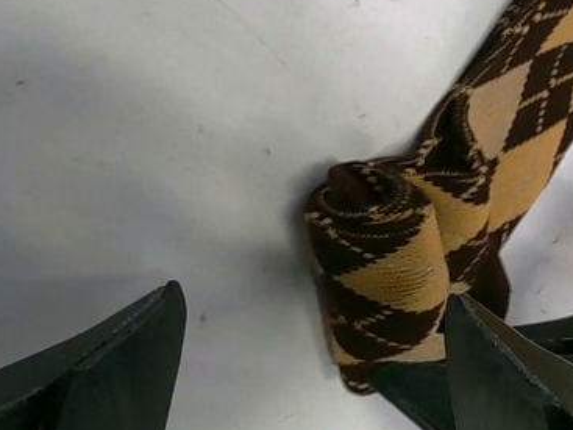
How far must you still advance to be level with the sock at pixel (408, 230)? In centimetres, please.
2.6cm.
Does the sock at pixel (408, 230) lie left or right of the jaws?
Right.
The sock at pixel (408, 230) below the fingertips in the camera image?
No.
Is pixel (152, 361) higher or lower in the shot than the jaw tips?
Lower.
